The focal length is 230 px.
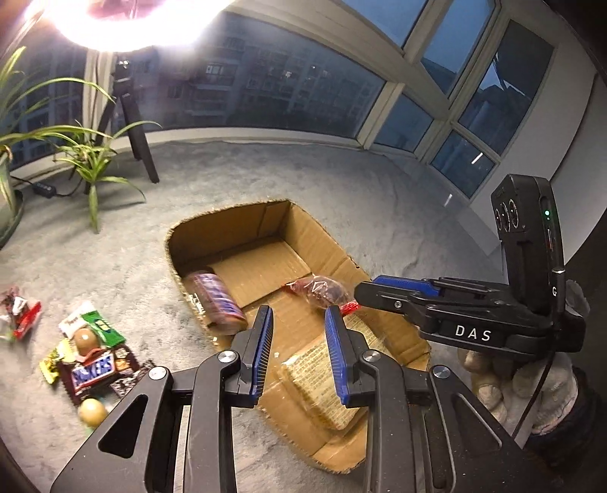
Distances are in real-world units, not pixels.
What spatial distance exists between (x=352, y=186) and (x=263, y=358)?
530 millimetres

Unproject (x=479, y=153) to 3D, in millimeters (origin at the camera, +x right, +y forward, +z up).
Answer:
(1096, 1006, 600)

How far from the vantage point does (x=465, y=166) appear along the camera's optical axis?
43.69 inches

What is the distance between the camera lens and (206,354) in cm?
19.4

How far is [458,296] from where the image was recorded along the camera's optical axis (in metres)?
0.16

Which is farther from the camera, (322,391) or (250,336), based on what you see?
(322,391)

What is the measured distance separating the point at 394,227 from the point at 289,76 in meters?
0.47

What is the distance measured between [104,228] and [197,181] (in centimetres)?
17.9

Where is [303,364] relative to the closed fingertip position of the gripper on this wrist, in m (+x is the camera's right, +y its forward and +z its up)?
(0.004, 0.048, -0.059)

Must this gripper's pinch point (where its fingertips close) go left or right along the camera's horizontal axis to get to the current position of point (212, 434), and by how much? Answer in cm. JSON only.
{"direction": "left", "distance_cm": 2.3}

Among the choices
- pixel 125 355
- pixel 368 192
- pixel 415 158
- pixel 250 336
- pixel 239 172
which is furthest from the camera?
pixel 415 158

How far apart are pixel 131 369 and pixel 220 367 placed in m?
0.15

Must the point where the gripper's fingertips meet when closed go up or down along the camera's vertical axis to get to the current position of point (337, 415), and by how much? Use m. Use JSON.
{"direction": "down", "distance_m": 0.103}

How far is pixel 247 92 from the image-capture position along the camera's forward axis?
1.505 ft

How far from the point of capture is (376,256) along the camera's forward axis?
395mm

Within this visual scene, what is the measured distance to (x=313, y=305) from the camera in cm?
27.0

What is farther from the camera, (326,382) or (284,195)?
(284,195)

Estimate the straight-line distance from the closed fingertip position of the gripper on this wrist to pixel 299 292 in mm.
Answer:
135

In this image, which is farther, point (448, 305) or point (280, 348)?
point (280, 348)

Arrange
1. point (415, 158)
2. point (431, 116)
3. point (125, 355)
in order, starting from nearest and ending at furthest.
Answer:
1. point (125, 355)
2. point (431, 116)
3. point (415, 158)

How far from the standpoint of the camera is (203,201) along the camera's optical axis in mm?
333

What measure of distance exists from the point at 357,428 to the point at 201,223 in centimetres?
25.7

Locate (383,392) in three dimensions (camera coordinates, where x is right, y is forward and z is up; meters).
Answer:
(0.027, 0.061, -0.045)

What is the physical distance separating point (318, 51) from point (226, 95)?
0.912 ft

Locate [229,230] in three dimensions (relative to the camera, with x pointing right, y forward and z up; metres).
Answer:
(-0.081, 0.265, 0.025)

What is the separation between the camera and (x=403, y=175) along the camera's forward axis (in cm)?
83.7

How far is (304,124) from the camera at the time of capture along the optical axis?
65.1cm
